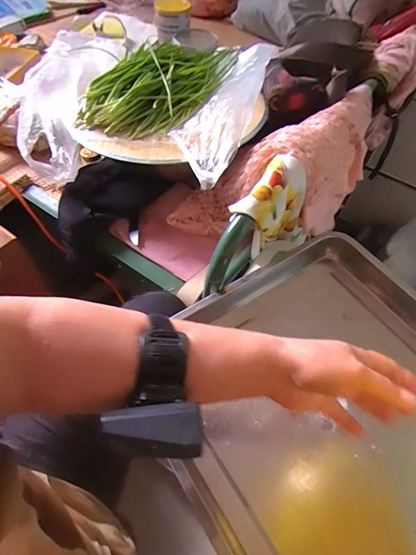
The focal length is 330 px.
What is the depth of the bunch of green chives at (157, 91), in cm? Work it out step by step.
Opposite edges: (108, 136), (231, 48)
Actual span ≈ 27.5 cm
Span in the image = √((231 - 108)² + (136 - 48)²) = 151 px
Distance = focal length × actual span / span in the image = 330 × 27.5 / 151 = 60.1 cm
